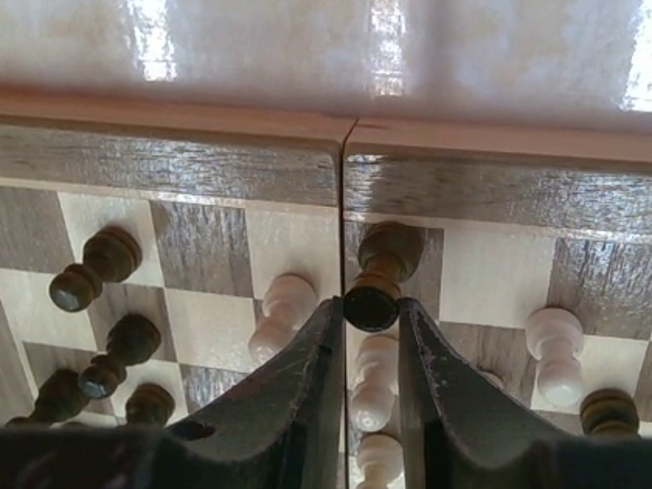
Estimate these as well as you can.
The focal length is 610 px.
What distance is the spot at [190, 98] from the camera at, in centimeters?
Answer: 19.1 centimeters.
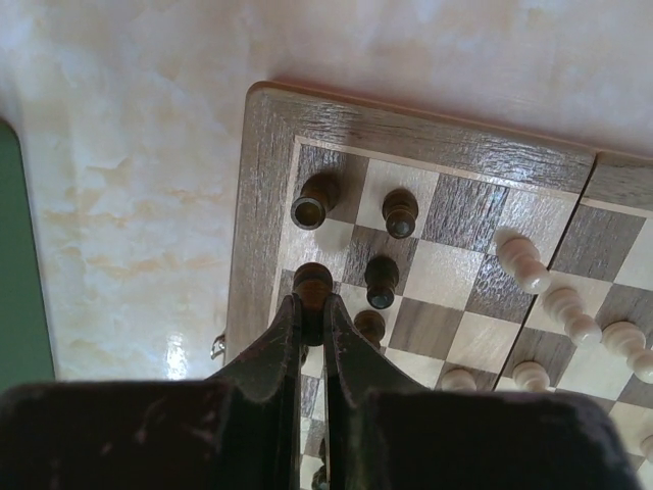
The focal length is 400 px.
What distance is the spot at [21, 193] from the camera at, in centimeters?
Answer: 22.3 centimeters.
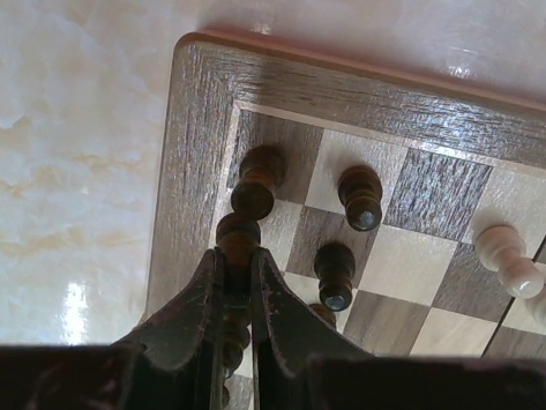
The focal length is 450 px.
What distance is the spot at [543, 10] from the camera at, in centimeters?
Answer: 16.0 centimeters.
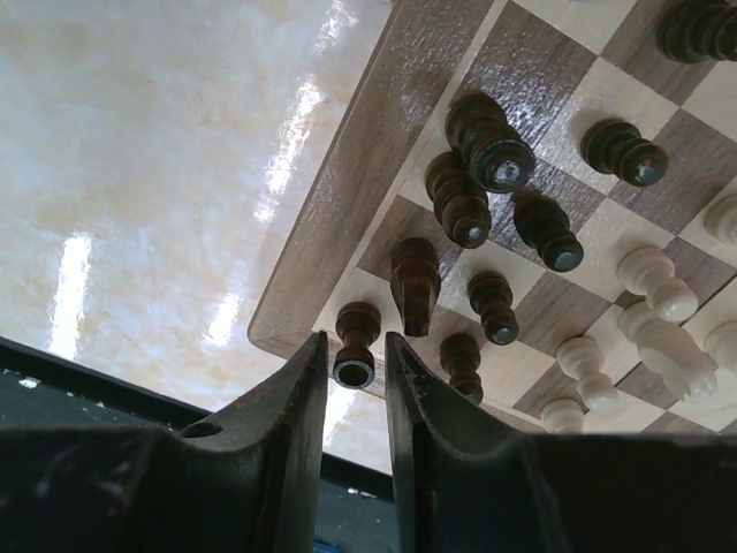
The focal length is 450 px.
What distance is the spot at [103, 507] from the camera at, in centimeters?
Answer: 3.1 centimeters.
